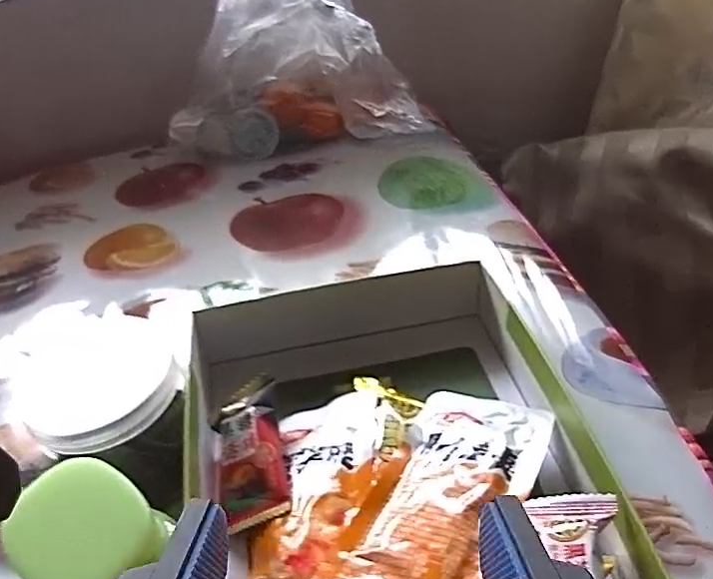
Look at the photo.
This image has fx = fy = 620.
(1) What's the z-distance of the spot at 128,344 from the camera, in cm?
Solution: 23.2
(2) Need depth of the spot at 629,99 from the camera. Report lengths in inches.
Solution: 24.0
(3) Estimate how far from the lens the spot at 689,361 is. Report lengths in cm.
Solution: 52.0
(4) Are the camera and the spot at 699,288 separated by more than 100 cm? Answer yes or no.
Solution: No.
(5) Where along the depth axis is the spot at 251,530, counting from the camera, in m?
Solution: 0.215
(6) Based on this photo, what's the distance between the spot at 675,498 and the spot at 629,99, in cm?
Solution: 52.5
